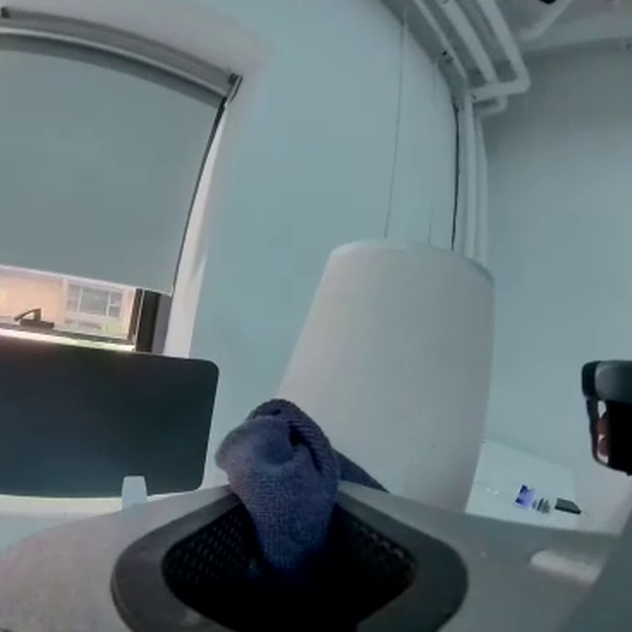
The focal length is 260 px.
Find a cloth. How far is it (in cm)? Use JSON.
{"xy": [282, 471], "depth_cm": 8.4}
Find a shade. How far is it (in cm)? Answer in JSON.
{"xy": [401, 370], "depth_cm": 11.8}
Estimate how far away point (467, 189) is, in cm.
99.2
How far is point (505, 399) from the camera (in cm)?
101.4
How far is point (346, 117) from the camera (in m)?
0.578
